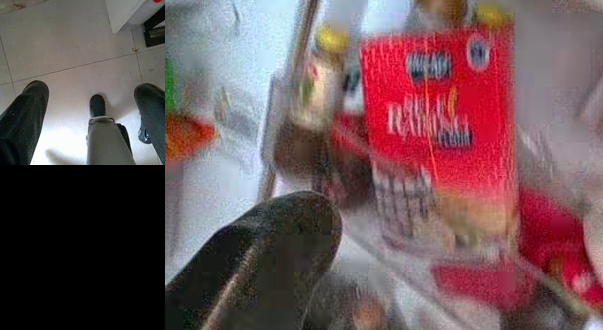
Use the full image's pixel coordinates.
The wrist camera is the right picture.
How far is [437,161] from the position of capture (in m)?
0.39

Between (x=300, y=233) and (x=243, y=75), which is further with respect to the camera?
(x=243, y=75)

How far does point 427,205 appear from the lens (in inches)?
15.88

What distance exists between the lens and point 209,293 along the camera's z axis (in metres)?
0.07

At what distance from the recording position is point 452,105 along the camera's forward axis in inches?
14.54

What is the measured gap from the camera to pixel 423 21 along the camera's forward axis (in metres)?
0.43

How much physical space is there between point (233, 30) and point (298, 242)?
1.776 feet

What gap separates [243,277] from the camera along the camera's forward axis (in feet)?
0.23

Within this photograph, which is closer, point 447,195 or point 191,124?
point 447,195

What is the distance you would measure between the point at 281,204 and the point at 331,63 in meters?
0.39

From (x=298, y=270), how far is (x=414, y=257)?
36.2cm

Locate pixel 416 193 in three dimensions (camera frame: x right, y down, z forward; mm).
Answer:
(29, 24, 404)

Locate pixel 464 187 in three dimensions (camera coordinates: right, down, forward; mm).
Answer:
(67, 18, 383)

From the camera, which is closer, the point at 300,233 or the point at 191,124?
the point at 300,233

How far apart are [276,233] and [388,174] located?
0.34 metres

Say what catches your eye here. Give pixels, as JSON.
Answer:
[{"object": "fridge door shelf", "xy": [534, 308]}]

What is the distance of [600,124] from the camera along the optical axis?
410 millimetres

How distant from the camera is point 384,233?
0.44 meters
